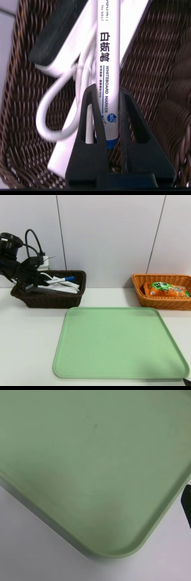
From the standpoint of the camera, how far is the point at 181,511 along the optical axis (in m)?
0.27

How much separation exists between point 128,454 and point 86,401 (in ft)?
0.26

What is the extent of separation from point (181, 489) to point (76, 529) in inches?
4.46

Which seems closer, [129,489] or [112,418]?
[129,489]

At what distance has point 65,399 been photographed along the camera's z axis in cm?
29.7

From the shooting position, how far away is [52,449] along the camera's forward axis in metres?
0.27

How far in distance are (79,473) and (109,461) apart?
35mm

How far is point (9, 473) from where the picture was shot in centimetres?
24.6

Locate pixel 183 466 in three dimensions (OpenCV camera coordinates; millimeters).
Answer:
(89, -19, 290)

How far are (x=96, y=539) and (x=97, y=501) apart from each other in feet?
0.12

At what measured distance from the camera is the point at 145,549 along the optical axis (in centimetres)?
24.5

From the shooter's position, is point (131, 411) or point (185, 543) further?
point (131, 411)

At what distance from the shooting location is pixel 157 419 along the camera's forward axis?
0.31 m

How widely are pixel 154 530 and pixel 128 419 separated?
4.94 inches

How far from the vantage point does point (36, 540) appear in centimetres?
22.6

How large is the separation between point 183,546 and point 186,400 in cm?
17.6

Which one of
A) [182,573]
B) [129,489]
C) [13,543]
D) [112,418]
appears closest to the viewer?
[13,543]

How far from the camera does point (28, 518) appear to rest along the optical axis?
0.23 m

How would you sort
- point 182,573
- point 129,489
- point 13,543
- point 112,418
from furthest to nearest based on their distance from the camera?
1. point 112,418
2. point 129,489
3. point 182,573
4. point 13,543

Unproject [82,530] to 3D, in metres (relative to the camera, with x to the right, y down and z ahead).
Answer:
(-0.012, 0.041, 0.238)

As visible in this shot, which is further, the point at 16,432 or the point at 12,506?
the point at 16,432

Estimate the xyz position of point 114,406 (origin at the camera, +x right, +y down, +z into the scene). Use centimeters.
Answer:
(1.9, -8.7, 30.6)

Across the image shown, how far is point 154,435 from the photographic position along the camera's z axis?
0.30 metres
